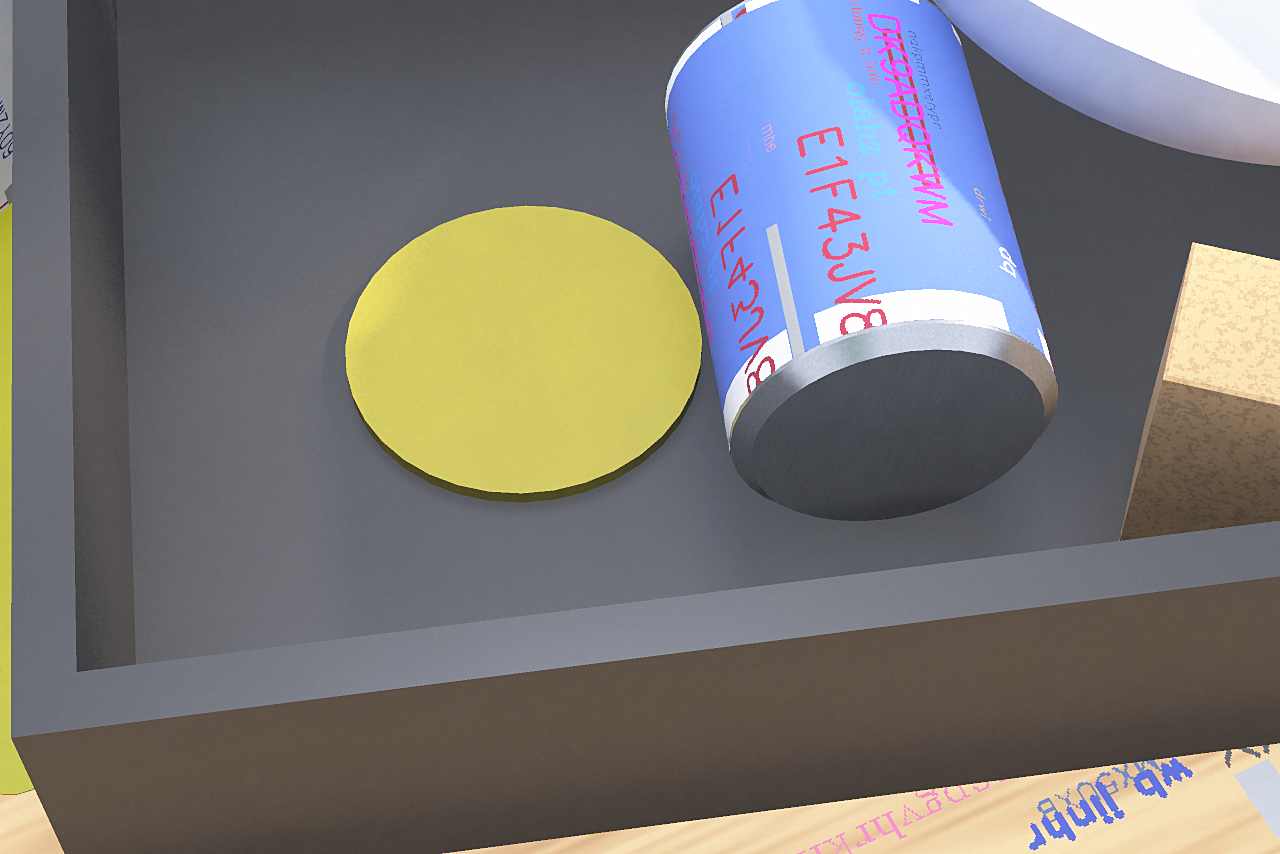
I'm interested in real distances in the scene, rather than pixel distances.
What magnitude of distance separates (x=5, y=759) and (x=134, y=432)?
0.09 metres

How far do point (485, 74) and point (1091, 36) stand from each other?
184 mm

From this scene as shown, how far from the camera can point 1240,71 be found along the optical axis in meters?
0.66

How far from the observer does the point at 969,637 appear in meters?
0.51

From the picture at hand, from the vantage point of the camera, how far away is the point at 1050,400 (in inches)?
22.25

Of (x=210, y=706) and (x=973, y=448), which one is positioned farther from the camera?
(x=973, y=448)

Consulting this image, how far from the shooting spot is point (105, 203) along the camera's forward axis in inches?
24.51

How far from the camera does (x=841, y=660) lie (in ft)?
1.67

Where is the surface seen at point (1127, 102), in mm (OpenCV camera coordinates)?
(110, -73, 575)

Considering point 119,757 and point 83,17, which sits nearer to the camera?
point 119,757

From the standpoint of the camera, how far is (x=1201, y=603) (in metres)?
0.51

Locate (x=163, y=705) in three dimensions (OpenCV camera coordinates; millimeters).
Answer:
(-92, 54, 491)

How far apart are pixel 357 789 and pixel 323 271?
16.5 cm

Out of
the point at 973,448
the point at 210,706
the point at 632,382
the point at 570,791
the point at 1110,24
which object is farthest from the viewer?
the point at 1110,24

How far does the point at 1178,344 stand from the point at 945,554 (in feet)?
0.27

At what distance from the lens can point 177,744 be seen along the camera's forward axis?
49.9 cm

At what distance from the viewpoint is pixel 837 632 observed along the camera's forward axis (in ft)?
1.64
